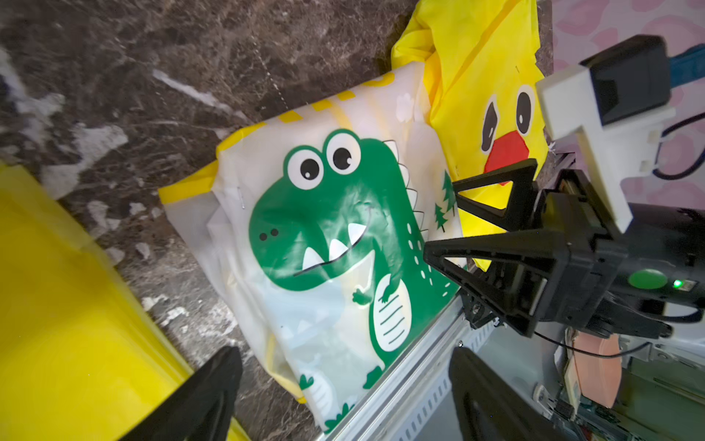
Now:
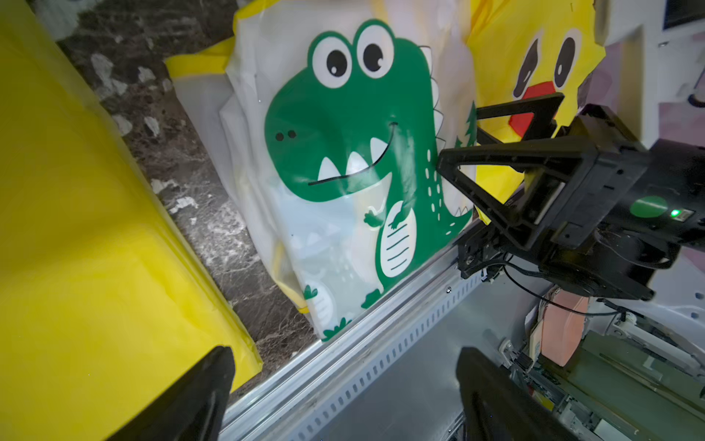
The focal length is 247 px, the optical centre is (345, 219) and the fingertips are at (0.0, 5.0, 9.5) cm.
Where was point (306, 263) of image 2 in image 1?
[299, 352]
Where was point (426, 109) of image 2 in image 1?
[399, 190]
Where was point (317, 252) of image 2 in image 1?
[309, 338]
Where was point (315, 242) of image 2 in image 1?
[306, 329]
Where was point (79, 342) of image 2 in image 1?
out of view
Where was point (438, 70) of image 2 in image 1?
[405, 155]
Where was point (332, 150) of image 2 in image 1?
[313, 240]
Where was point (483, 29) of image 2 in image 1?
[440, 106]
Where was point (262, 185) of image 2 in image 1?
[249, 283]
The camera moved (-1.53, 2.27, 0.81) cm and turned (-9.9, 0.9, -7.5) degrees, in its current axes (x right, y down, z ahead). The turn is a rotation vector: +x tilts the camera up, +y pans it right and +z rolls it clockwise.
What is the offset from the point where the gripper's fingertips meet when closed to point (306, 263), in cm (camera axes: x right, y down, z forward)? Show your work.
Same point in image 1: (299, 352)
Lens distortion: small, but non-square pixels can throw off triangulation
Depth by eye ≈ 16.8 cm
Right of the camera ≈ -2.7 cm
Down from the camera ≈ 2.8 cm
From the fingertips = (right, down, depth) − fingertips = (-2.7, 2.8, 16.8) − (0.0, 5.0, 9.5) = (-2.7, -2.2, 7.3) cm
Between the fingers? no
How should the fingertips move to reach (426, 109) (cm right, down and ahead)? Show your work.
Same point in image 1: (399, 190)
Lens distortion: small, but non-square pixels can throw off triangulation
Depth by eye ≈ 16.7 cm
Right of the camera ≈ 5.4 cm
Down from the camera ≈ -7.0 cm
From the fingertips = (right, down, depth) − fingertips = (5.4, -7.0, 16.7) − (0.0, 5.0, 9.5) = (5.4, -12.0, 7.2) cm
Between the fingers? no
